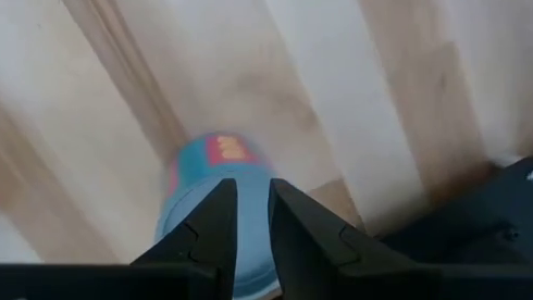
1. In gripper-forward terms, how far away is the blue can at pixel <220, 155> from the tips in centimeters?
4.8
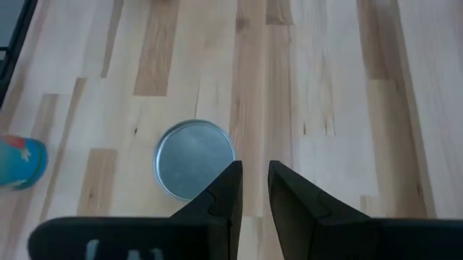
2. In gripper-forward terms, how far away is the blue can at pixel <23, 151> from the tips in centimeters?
14.6
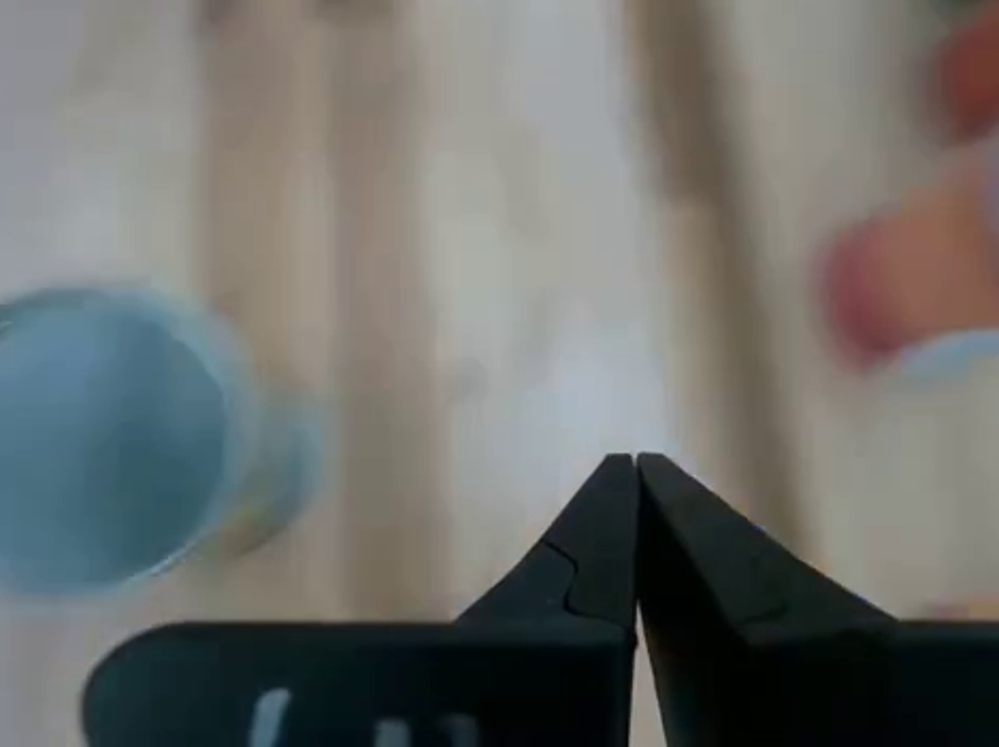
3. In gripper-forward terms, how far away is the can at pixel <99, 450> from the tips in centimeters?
3.2
